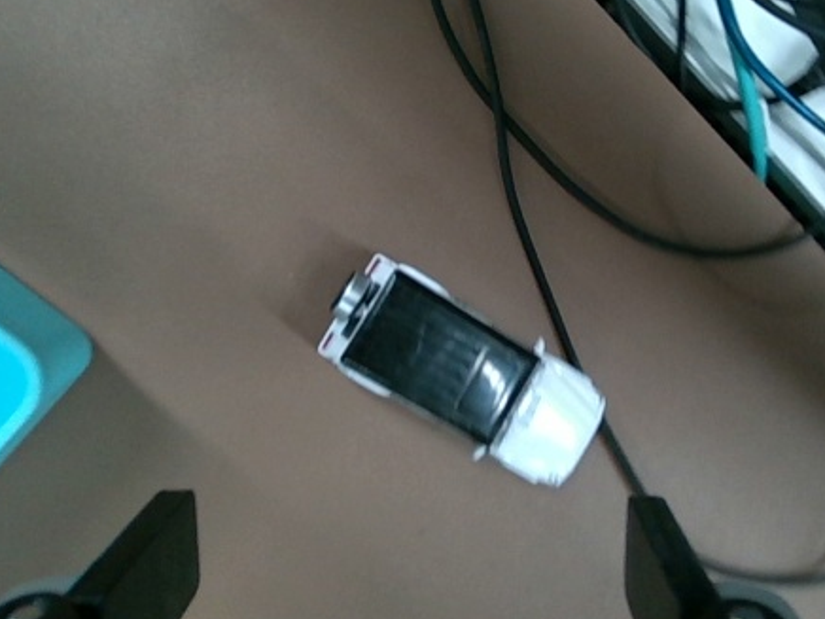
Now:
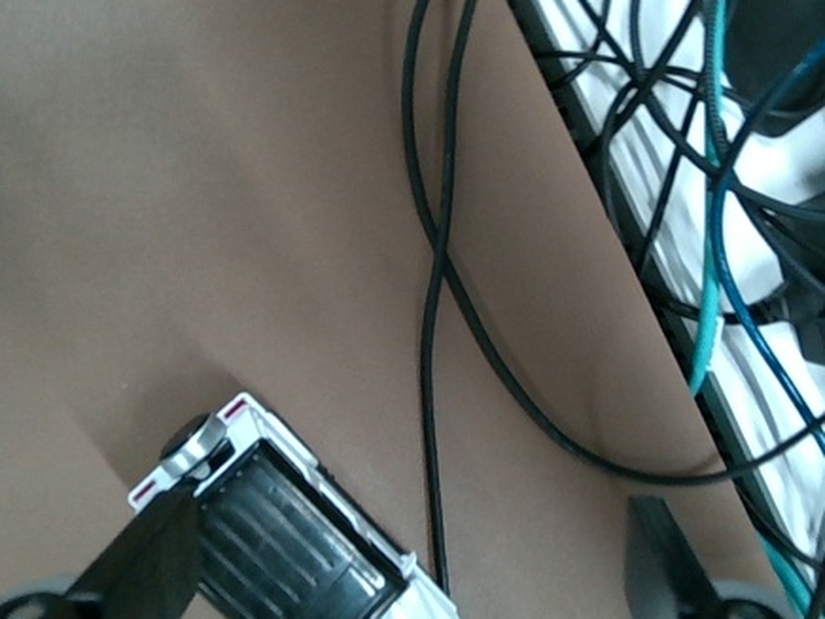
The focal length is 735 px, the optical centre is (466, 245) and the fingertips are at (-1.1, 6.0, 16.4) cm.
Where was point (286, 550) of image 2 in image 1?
[439, 349]
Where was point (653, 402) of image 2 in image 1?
[721, 189]
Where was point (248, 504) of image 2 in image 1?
[399, 320]
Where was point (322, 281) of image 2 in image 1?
[412, 159]
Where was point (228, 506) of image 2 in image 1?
[385, 324]
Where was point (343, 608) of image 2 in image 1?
[495, 386]
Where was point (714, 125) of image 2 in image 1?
out of view
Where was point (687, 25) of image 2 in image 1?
out of view
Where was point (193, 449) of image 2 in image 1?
[351, 295]
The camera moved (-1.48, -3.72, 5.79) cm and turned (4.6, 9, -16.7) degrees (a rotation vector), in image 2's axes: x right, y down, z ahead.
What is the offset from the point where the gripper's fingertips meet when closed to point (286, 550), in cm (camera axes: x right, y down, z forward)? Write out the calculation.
In image 1: (439, 349)
Lens distortion: small
Corrected for the turn = (439, 349) rotated by (-4.6, -9, 16.7) degrees = (283, 382)
Disparity in y = 382 − 550 = -168 px
Pixels from centre = 382 − 245 = 137 px
Depth = (focal length × move down − pixels from centre × move ahead) ÷ disparity = (735 × (-3.72) − 137 × 5.79) ÷ (-168) = (-2734.2 − 793.23) ÷ (-168) = -3527.43 ÷ (-168) = 21.0 cm
Right of the camera = (x − centre x) × depth ÷ focal length = (286 − 466) × 21.0 ÷ 735 = -5.1 cm
Down from the camera = (y − centre y) × depth ÷ focal length = (550 − 245) × 21.0 ÷ 735 = 8.7 cm
Offset = (right, down, depth) − fingertips = (-5.1, 8.7, 21.0) − (-1.1, 6.0, 16.4) = (-4.0, 2.7, 4.6) cm
If I closed now, would that point be between the fingertips? no
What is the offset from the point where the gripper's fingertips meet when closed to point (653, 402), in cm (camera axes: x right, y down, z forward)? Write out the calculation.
In image 1: (721, 189)
Lens distortion: small
Corrected for the turn = (721, 189) rotated by (-4.6, -9, 16.7) degrees = (596, 305)
Disparity in y = 305 − 402 = -97 px
Pixels from centre = 305 − 245 = 60 px
Depth = (focal length × move down − pixels from centre × move ahead) ÷ disparity = (735 × (-3.72) − 60 × 5.79) ÷ (-97) = (-2734.2 − 347.4) ÷ (-97) = -3081.6 ÷ (-97) = 31.8 cm
Right of the camera = (x − centre x) × depth ÷ focal length = (653 − 466) × 31.8 ÷ 735 = 8.1 cm
Down from the camera = (y − centre y) × depth ÷ focal length = (402 − 245) × 31.8 ÷ 735 = 6.8 cm
Offset = (right, down, depth) − fingertips = (8.1, 6.8, 31.8) − (-1.1, 6.0, 16.4) = (9.2, 0.8, 15.4) cm
If I closed now, would that point be between the fingertips? no
